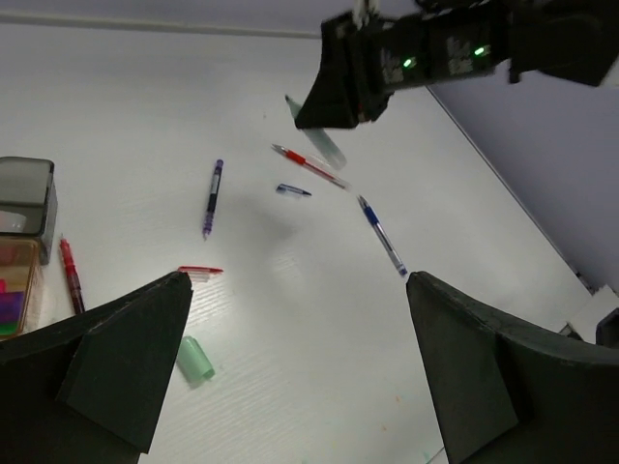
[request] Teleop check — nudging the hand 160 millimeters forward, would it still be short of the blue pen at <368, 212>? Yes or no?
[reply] yes
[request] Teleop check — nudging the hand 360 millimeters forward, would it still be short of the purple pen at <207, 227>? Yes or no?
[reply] no
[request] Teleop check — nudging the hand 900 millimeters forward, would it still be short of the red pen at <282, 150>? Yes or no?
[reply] no
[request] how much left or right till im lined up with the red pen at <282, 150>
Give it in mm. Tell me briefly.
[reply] From here, 36 millimeters left.
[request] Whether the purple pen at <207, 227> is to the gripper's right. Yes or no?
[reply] no
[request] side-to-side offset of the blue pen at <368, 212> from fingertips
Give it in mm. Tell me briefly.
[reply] I'd say 91 millimeters right.
